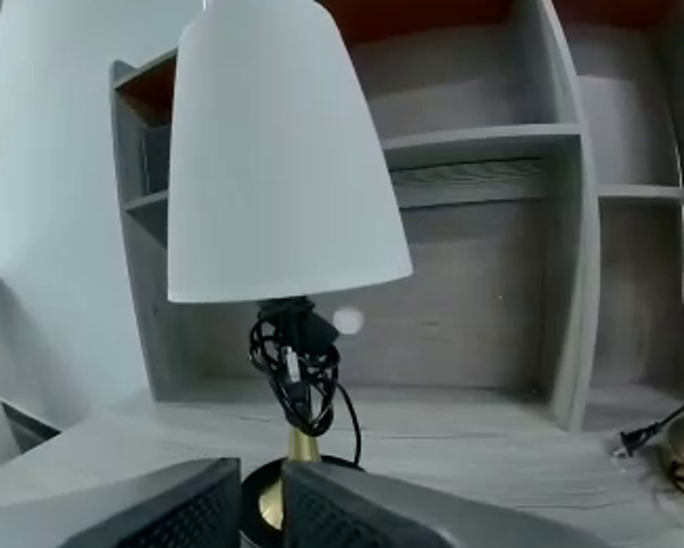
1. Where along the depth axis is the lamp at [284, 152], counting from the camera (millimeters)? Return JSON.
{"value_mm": 143}
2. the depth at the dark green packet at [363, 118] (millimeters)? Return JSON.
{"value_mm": null}
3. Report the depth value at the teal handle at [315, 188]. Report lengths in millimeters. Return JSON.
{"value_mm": null}
